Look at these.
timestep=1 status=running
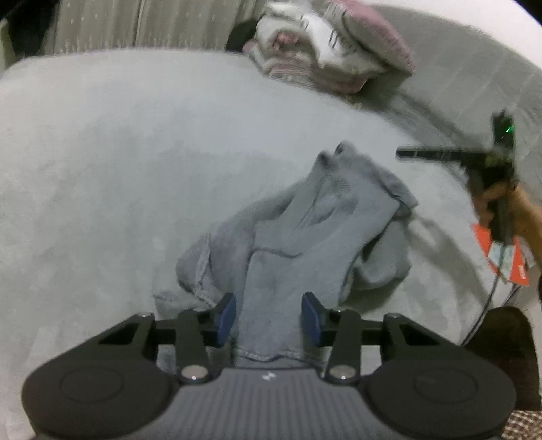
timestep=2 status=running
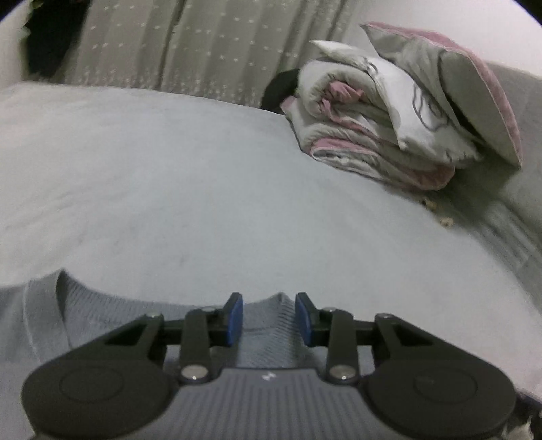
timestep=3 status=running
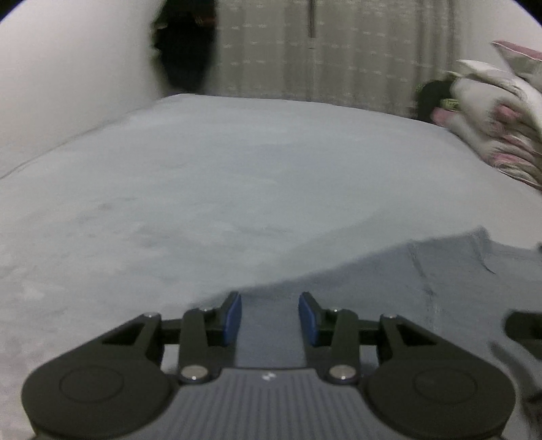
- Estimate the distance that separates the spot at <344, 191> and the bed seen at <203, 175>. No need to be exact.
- Approx. 0.19m.
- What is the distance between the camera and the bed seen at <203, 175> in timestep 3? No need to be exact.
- Approx. 0.33m.
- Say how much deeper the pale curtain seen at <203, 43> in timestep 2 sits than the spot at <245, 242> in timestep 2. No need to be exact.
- Approx. 1.18m.
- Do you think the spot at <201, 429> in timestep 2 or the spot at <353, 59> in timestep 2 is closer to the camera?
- The spot at <201, 429> in timestep 2.
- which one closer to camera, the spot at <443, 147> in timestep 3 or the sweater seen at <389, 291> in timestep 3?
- The sweater seen at <389, 291> in timestep 3.
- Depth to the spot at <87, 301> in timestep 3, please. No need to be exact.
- Approx. 0.15m.
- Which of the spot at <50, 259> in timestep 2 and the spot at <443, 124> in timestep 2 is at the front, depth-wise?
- The spot at <50, 259> in timestep 2.
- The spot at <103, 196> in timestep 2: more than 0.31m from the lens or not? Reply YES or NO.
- NO.
